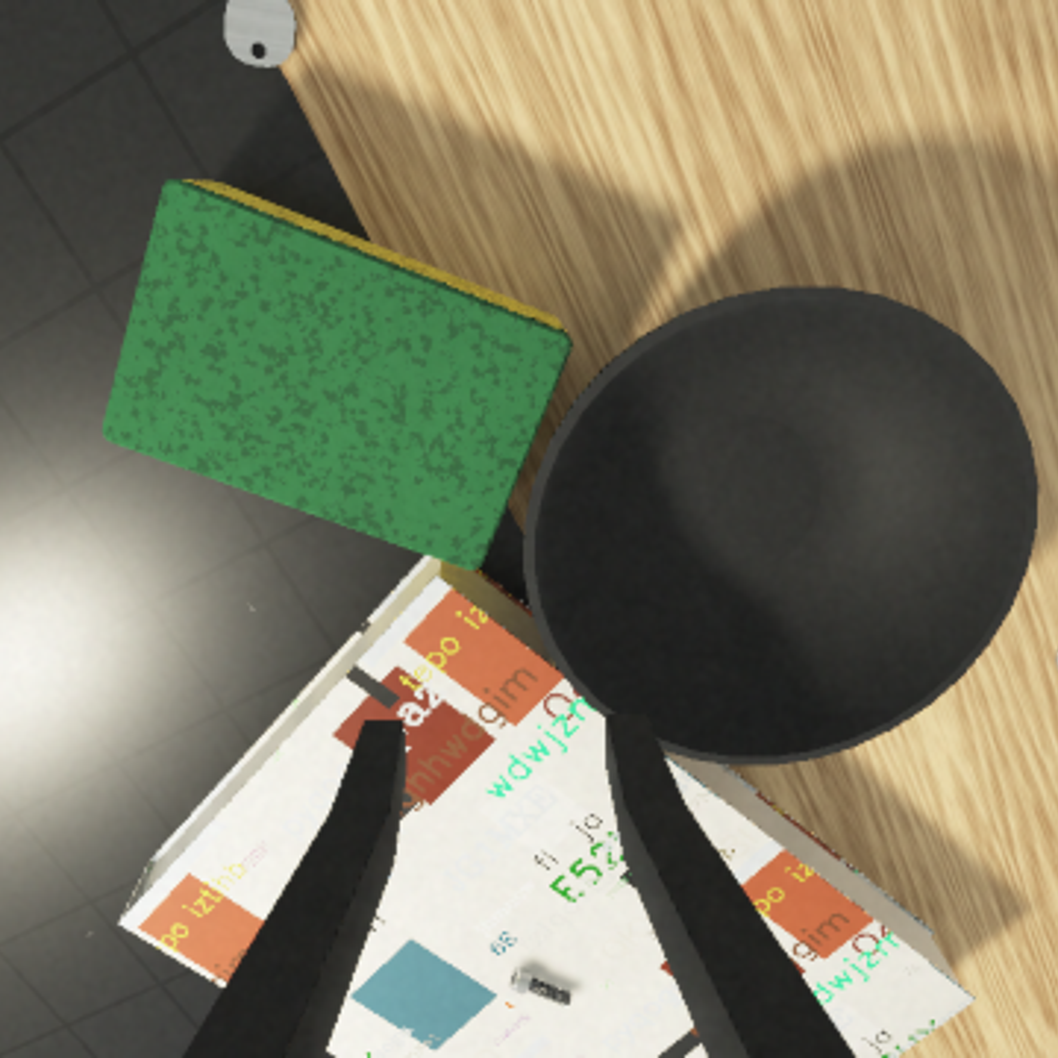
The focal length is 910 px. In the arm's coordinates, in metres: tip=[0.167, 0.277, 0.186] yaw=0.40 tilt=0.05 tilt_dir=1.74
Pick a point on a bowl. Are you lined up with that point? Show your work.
Bowl: at (780, 524)
Going straight down, the gripper lands at: (494, 509)
Error right in the picture ≈ 0.091 m
Error up in the picture ≈ -0.020 m
Picture right, in the arm's axes = (cos(yaw), sin(yaw)) = (cos(0.40), sin(0.40)) = (0.921, 0.389)
Picture up, in the arm's axes = (-sin(yaw), cos(yaw)) = (-0.389, 0.921)
Move = error right * picture right + error up * picture up = 0.091 * (0.921, 0.389) + (-0.020) * (-0.389, 0.921) = (0.092, 0.017) m
Goal = tip + move = (0.167, 0.277) + (0.092, 0.017) = (0.259, 0.294) m
Length of the move = sqrt(0.092^2 + 0.017^2) = 0.094 m
Lined up (within 0.02 m)? 0.094 >= 0.02, so no
